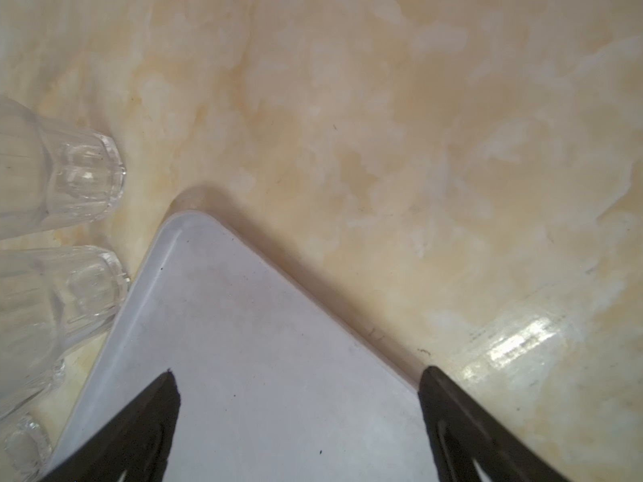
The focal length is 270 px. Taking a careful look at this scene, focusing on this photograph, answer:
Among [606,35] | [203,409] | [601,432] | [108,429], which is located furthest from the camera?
[203,409]

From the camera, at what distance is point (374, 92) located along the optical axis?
146mm

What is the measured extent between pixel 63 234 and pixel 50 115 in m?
0.09

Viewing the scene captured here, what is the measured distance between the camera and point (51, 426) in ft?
0.82

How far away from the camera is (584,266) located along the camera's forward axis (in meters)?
0.14

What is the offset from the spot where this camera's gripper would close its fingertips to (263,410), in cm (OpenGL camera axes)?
(-3.1, -6.1, -8.9)

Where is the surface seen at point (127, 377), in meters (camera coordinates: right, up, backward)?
(-0.158, -0.104, -0.211)

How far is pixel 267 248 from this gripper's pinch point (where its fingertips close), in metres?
0.09

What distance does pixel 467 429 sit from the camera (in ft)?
0.25

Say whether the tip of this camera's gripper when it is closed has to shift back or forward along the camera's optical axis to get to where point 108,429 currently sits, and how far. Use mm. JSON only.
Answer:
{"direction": "back", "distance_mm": 30}

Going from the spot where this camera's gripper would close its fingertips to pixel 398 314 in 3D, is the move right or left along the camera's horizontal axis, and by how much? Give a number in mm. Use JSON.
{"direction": "right", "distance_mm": 52}

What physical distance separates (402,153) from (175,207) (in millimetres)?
153

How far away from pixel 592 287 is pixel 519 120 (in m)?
0.08

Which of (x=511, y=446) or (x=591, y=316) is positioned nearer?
(x=511, y=446)

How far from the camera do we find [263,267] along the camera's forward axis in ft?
0.57

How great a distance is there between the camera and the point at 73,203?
162 millimetres

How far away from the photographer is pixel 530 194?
0.14 meters

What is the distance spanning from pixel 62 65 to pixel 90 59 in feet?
0.10

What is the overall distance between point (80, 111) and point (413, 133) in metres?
0.24

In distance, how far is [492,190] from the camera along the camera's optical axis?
14.1 cm

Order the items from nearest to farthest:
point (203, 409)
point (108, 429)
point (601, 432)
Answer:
point (108, 429), point (601, 432), point (203, 409)

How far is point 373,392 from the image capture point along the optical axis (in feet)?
0.55

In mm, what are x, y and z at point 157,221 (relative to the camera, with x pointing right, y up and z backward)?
(-121, 13, -189)

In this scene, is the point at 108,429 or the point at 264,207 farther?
the point at 264,207

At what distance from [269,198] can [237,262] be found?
0.05 m

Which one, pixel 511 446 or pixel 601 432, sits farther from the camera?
pixel 601 432

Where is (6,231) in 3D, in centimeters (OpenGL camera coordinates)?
(-18.0, 0.5, -13.8)
